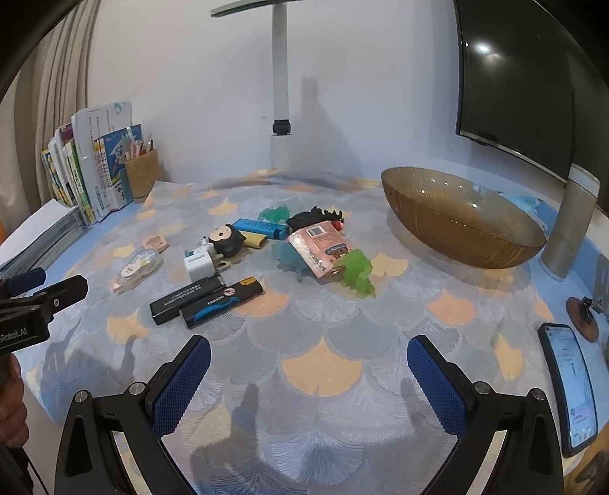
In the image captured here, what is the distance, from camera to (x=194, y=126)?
0.45m

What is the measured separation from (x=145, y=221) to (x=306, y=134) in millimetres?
383

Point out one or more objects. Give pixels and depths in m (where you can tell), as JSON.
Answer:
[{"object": "blue box", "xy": [261, 229], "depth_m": 0.306}, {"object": "lamp post", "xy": [281, 110], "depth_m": 0.369}, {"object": "steel bottle", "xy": [571, 225]}, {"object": "monitor", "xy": [525, 76]}, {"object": "phone", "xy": [569, 385]}, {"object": "pink card pack", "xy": [321, 246], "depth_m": 0.237}]

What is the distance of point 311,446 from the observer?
11.4 cm

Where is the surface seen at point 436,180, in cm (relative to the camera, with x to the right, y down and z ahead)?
(23.7, -16.2, 36.2)

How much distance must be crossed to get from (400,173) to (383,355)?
0.31 meters

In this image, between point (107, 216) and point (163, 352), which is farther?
point (107, 216)

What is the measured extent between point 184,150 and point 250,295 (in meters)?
0.51

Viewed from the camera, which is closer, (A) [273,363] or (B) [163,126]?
(A) [273,363]

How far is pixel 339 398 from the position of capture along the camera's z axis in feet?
0.46

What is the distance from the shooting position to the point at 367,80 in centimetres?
36.5

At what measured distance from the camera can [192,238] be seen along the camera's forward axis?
0.31 m

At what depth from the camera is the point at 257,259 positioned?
268 millimetres

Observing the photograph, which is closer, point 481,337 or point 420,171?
point 481,337

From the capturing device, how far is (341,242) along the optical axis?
25.1 cm

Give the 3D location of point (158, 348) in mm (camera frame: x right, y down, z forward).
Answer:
(-127, 68, 166)

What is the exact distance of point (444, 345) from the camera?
0.554 ft

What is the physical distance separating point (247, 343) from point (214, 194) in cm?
35.1
